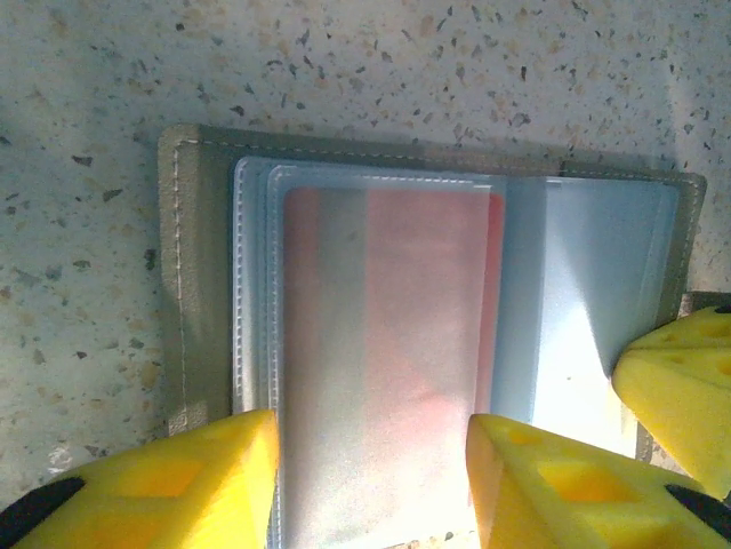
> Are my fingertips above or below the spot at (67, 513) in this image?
Above.
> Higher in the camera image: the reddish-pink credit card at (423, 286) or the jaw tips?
The reddish-pink credit card at (423, 286).
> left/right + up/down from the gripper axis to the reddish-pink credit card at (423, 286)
Right 1.2 cm, then up 2.2 cm.
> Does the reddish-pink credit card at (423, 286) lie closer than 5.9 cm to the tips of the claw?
Yes.
